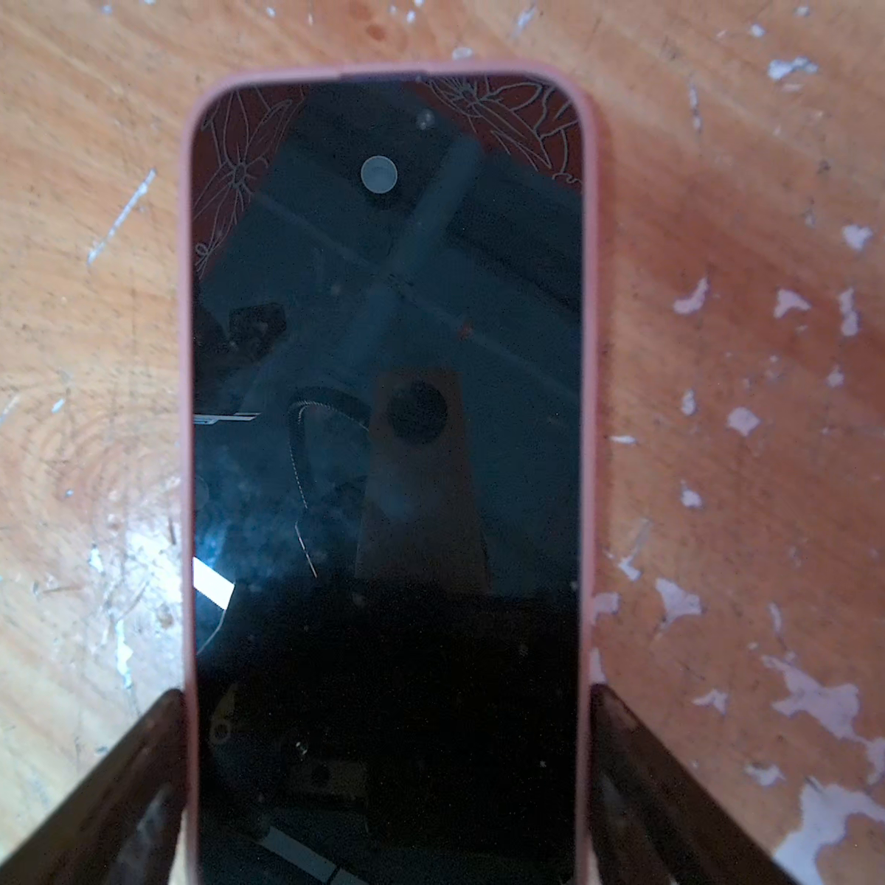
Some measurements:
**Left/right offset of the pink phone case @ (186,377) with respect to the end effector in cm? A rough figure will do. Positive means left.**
4

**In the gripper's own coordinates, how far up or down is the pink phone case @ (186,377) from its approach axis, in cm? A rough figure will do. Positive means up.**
5

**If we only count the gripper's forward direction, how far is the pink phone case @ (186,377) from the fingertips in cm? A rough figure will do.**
3

